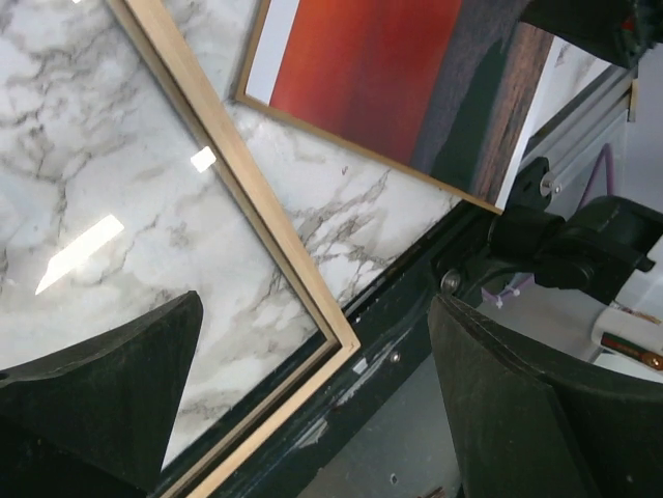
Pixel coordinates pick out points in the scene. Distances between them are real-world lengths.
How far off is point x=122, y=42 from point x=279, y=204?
Approx. 0.126 m
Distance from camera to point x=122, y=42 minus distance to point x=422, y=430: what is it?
Approx. -0.306 m
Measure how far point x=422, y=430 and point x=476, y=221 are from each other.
Approx. 0.272 m
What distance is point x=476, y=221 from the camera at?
Approx. 0.426 m
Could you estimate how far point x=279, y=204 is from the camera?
Approx. 0.278 m
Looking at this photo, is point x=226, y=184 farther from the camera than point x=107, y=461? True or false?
True
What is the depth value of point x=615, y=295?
Approx. 0.345 m
